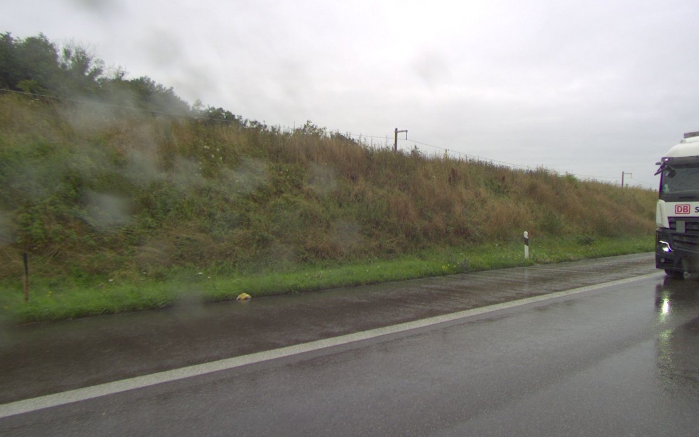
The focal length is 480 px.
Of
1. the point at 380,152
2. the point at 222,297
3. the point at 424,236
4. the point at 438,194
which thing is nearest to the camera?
the point at 222,297

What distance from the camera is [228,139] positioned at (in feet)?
57.2

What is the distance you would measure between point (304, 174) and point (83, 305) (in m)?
11.1

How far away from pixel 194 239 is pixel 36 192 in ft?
12.0

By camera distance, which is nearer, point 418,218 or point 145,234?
point 145,234

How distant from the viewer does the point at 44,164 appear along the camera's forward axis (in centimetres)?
1209

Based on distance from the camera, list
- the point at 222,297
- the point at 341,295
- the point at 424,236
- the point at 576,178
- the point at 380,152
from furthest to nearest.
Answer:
the point at 576,178 → the point at 380,152 → the point at 424,236 → the point at 341,295 → the point at 222,297

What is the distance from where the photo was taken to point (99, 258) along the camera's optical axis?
10557mm

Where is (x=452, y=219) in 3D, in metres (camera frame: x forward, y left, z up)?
(19.31, -4.14, -0.06)

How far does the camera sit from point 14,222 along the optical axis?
9883mm

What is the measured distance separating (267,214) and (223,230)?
2163mm

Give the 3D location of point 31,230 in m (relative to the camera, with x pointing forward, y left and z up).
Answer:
(10.09, 6.77, -0.24)

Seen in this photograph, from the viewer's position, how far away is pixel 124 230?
1157 centimetres

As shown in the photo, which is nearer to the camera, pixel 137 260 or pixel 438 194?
pixel 137 260

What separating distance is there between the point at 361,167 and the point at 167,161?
348 inches

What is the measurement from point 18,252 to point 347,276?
23.0ft

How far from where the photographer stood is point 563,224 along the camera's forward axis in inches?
991

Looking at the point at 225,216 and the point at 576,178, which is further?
the point at 576,178

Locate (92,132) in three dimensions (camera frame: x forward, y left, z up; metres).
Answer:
(14.97, 8.11, 2.61)

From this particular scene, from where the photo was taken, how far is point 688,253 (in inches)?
474

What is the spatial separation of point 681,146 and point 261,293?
37.2ft

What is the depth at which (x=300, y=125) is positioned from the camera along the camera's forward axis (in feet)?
72.9

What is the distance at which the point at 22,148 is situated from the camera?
39.4ft
